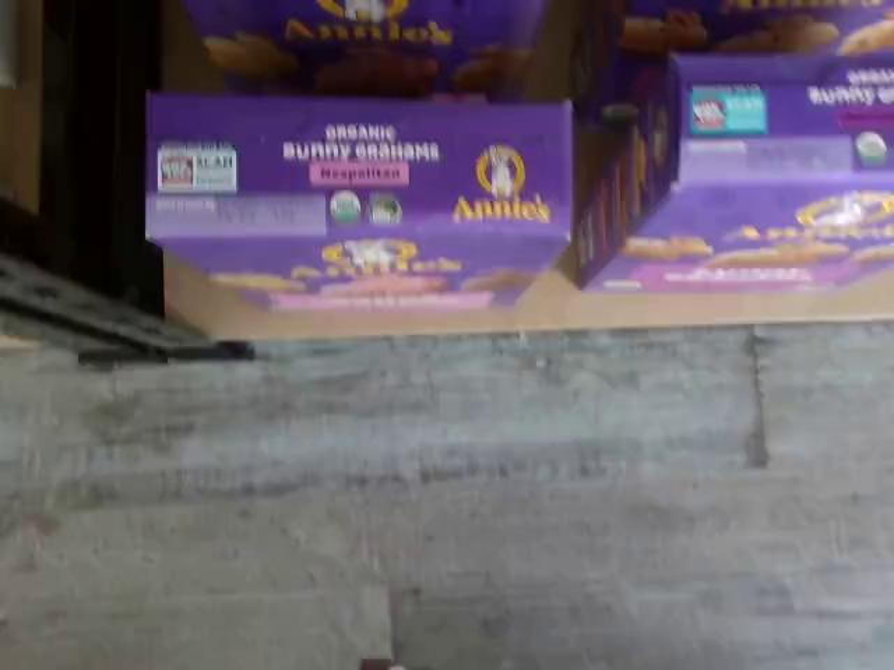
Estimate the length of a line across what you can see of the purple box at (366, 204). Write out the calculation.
Physical size ≈ 13.5 cm
Edge pixels: (147, 200), (571, 209)
Apparent size = √((571 - 147)² + (209 - 200)²) = 424 px
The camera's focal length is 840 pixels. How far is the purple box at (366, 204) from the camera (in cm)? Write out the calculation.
Distance from the camera = focal length × physical size / apparent size = 840 × 13.5 / 424 = 26.7 cm
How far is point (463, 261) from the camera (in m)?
0.319
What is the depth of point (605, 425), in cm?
53.4
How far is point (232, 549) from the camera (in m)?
0.523
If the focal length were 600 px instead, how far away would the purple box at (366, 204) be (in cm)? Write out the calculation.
Distance from the camera = focal length × physical size / apparent size = 600 × 13.5 / 424 = 19.1 cm
